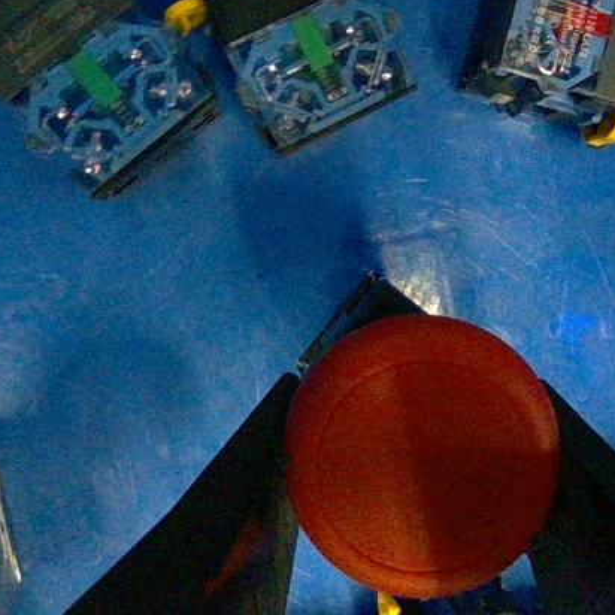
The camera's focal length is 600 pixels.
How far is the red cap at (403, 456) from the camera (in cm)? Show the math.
Actual size ≈ 3.5 cm
Endpoints: (290, 456), (557, 456)
Size in the image = 557 - 290 = 267 px
Distance = focal length * actual size / size in the image = 600 * 3.5 / 267 = 7.9 cm
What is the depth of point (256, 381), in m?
0.156
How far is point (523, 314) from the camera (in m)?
0.166
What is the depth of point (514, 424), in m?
0.079
